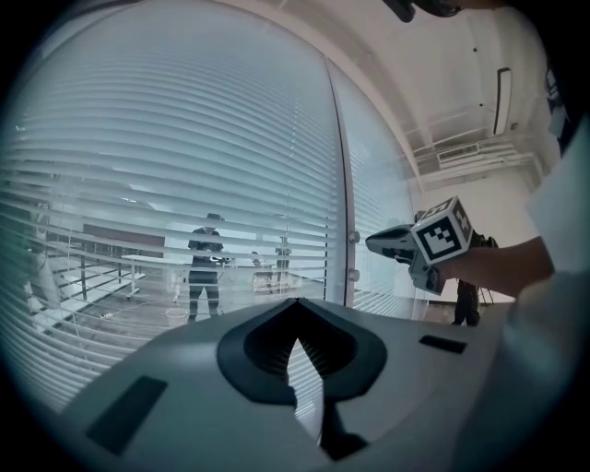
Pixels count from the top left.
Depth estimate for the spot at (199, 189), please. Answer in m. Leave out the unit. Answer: 0.168
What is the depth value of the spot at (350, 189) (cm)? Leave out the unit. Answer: 36.9
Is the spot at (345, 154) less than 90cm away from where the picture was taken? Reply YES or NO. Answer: YES
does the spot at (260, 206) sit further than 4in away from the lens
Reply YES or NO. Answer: YES
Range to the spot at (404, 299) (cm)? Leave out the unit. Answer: 68.2
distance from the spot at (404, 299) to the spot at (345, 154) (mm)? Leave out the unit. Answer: 877
